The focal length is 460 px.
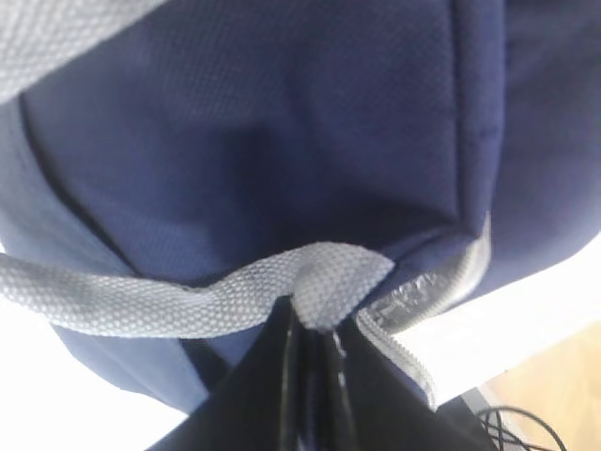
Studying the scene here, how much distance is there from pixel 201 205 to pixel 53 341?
0.616 feet

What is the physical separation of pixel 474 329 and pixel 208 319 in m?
0.262

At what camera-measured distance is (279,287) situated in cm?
12.0

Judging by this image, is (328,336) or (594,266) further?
(594,266)

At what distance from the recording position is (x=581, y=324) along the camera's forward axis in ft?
1.169

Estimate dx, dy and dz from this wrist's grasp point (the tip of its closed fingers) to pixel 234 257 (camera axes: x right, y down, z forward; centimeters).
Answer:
(-2.1, -1.8, 1.3)

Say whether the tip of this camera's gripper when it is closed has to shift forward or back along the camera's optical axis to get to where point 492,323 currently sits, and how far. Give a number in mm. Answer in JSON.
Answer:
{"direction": "forward", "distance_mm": 214}

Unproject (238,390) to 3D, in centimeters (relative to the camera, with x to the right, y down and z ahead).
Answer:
(-1.0, 3.0, 7.6)

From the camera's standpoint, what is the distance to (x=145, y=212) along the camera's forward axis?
12.8 cm

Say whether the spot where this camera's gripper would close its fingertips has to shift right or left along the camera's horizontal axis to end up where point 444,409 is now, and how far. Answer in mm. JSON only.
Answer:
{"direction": "right", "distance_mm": 104}

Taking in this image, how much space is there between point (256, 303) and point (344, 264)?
0.092 ft

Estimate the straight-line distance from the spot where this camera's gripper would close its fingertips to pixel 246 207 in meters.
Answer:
0.039

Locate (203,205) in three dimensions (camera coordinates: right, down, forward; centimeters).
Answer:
(-2.7, -0.1, 12.8)

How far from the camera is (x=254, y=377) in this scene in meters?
0.080

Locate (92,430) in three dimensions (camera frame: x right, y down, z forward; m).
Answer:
(-0.121, 0.128, 0.271)

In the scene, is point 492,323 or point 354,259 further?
point 492,323

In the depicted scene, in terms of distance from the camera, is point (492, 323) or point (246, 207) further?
point (492, 323)

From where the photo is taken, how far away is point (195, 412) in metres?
0.070

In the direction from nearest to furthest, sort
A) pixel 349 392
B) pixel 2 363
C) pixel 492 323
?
pixel 349 392, pixel 2 363, pixel 492 323

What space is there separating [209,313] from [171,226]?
0.087 feet

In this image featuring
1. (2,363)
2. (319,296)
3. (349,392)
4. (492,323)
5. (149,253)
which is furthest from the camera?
(492,323)

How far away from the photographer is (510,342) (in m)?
0.340

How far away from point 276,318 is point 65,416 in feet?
0.751

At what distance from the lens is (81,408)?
10.55 inches

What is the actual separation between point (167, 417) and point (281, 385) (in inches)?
9.36

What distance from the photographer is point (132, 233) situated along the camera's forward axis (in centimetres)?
13.0

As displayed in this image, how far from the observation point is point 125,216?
0.420ft
